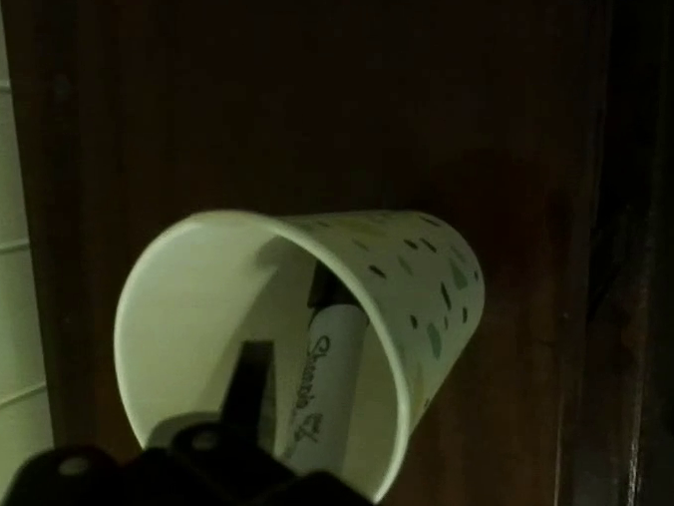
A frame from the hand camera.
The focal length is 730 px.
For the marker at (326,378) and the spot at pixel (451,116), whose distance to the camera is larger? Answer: Of the pair the marker at (326,378) and the spot at pixel (451,116), the one farther out is the spot at pixel (451,116).
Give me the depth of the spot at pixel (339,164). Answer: As far as I can tell, the spot at pixel (339,164) is 29.8 centimeters from the camera.
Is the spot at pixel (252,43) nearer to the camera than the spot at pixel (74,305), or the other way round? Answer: Between the spot at pixel (74,305) and the spot at pixel (252,43), the one closer to the camera is the spot at pixel (252,43).
